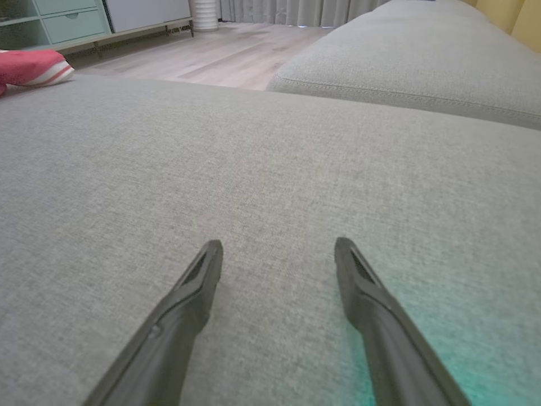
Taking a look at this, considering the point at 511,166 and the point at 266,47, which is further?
the point at 266,47

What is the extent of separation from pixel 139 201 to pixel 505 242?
173 millimetres

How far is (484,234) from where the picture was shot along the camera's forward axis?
120 mm

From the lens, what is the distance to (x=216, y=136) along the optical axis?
19.8 centimetres

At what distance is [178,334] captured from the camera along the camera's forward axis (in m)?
0.070

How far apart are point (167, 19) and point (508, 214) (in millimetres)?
3092

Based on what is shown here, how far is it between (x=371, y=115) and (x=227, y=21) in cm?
432.8

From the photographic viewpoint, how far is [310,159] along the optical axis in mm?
171

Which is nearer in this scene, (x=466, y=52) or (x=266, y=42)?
(x=466, y=52)

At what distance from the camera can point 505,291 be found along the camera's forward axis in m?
0.098

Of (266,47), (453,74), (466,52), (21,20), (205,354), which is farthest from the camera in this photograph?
(266,47)

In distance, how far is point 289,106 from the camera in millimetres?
249

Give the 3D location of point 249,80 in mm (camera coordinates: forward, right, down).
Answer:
(1686, -121, -717)

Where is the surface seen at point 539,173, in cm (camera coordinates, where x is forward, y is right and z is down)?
(16.3, 16.4, -1.8)

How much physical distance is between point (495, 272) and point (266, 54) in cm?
239.7

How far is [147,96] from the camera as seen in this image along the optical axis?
0.920ft

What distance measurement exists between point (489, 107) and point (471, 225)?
0.391 meters

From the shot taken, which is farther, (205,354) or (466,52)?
(466,52)

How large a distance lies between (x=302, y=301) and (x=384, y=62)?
51.5cm

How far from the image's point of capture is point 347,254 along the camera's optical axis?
0.310 ft

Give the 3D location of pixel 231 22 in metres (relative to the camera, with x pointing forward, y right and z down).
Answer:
(3.816, -0.517, -2.379)

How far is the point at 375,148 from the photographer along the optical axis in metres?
0.183

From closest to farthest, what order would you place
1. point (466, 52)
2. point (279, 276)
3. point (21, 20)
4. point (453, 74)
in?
point (279, 276) < point (453, 74) < point (466, 52) < point (21, 20)
